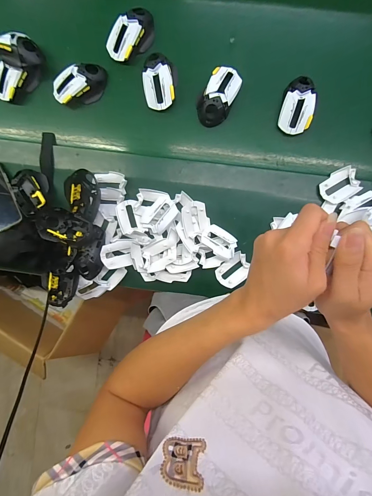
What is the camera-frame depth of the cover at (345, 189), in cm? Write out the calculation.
Opposite edges: (319, 194), (355, 173)
Actual size across the line of sight: about 8.9 cm
Size in the image = sqrt((355 - 319)^2 + (194 - 173)^2) = 42 px
Focal length: about 260 px
Depth = focal length * actual size / size in the image = 260 * 8.9 / 42 = 55.1 cm
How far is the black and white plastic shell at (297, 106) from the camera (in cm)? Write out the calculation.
Opposite edges: (305, 76), (291, 136)
Actual size across the line of sight: about 12.7 cm
Size in the image = sqrt((305 - 291)^2 + (136 - 76)^2) = 62 px
Depth = focal length * actual size / size in the image = 260 * 12.7 / 62 = 53.3 cm
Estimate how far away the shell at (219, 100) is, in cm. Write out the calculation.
Opposite edges: (233, 68), (203, 126)
Actual size across the line of sight: about 13.5 cm
Size in the image = sqrt((233 - 203)^2 + (126 - 68)^2) = 65 px
Depth = focal length * actual size / size in the image = 260 * 13.5 / 65 = 54.0 cm
